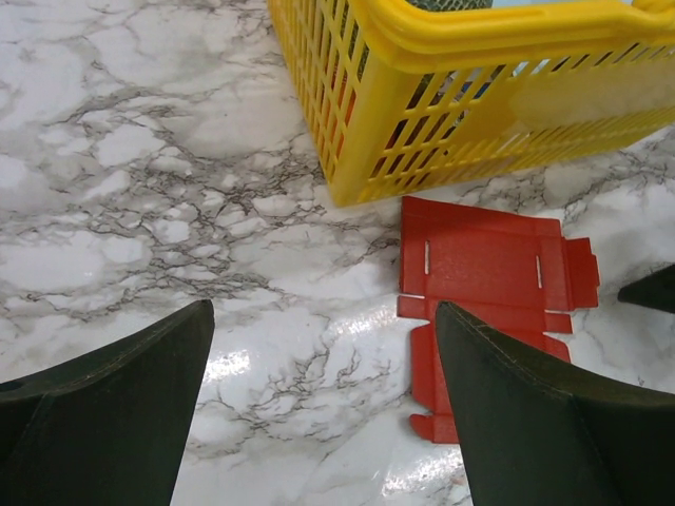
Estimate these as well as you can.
From the spot at pixel (69, 390), how far is the spot at pixel (484, 215) in cm? Digits only.
Answer: 41.3
How far back from the spot at pixel (230, 414) is the spot at pixel (229, 160) along the optical axis in cm? Digits only.
Answer: 7.1
Give the depth of the spot at pixel (264, 132) relative to the camera. Measure in cm. Digits only.
Answer: 41.1
does the spot at pixel (69, 390) exceed 4cm in distance from the camera
Reply YES or NO.
Answer: YES
If I drew a straight line from the spot at pixel (267, 188) to the spot at pixel (264, 132), how long would it be in cm? Digits only.
Answer: 6.2
I want to know how far the spot at pixel (132, 188) is from the camera. Measure in cm. Digits only.
Answer: 36.6
Please verify whether the lens is less than 20cm from the spot at pixel (484, 215). Reply YES or NO.
Answer: NO
Depth estimate for the spot at pixel (267, 188), please. Measure in cm. Digits only.
Answer: 39.2
